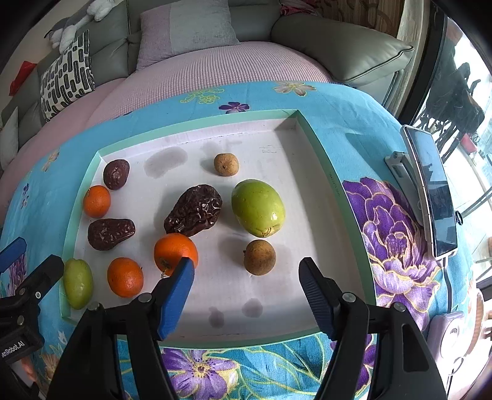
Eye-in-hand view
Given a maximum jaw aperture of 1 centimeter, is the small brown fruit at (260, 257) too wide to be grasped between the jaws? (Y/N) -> Y.
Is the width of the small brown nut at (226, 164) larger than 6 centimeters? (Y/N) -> N.
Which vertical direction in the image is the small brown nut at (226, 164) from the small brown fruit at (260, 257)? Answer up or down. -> Up.
